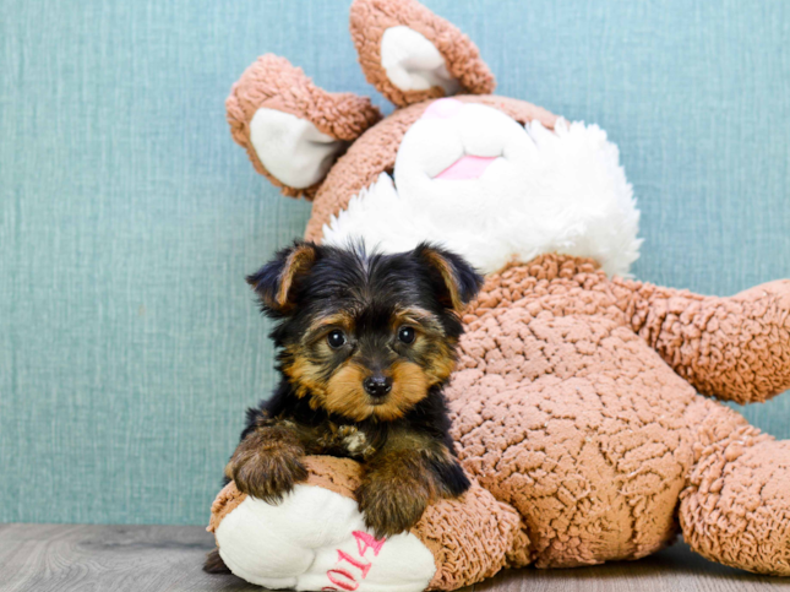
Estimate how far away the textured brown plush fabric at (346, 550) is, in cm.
69.1
